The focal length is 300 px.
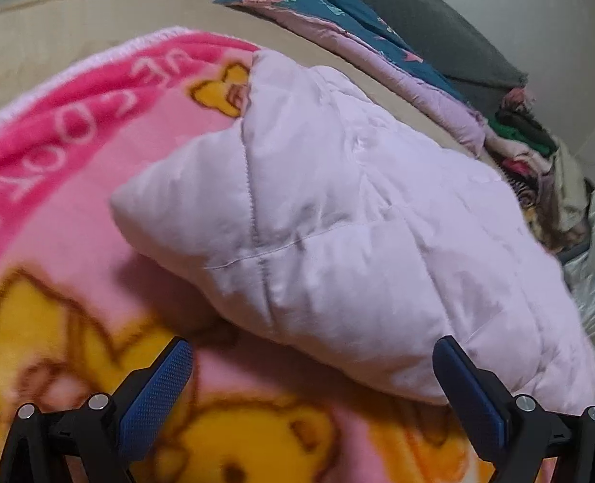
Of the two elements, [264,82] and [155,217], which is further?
[264,82]

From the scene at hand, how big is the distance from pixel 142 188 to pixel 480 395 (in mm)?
136

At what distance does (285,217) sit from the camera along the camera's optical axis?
0.103 meters

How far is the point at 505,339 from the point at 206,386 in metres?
0.157

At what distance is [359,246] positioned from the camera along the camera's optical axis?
0.374 ft

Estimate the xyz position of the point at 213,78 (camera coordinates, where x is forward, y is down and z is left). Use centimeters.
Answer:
(30.4, -19.5, 10.1)

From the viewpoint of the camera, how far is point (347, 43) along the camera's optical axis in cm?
84.4

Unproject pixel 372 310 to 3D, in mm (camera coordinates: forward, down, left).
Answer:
(110, 27, -29)

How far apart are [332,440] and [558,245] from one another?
6.712ft

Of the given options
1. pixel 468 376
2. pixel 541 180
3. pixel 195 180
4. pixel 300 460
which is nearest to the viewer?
pixel 468 376

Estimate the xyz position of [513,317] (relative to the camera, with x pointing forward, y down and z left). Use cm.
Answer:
(12.8, 4.1, -12.0)

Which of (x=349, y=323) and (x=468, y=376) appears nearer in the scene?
(x=468, y=376)

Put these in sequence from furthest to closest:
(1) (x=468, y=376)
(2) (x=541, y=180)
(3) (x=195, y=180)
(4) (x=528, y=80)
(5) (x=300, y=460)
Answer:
1. (4) (x=528, y=80)
2. (2) (x=541, y=180)
3. (5) (x=300, y=460)
4. (3) (x=195, y=180)
5. (1) (x=468, y=376)

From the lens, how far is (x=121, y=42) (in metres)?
0.311

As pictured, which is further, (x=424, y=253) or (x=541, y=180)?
(x=541, y=180)

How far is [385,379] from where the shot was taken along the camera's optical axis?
128 millimetres

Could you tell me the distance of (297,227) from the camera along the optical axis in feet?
0.349

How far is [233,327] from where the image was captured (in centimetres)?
15.0

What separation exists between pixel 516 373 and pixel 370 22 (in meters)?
1.300

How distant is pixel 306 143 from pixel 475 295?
0.108m

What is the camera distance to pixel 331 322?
0.358ft

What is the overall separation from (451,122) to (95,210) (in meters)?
1.174

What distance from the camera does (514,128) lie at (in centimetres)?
125.6
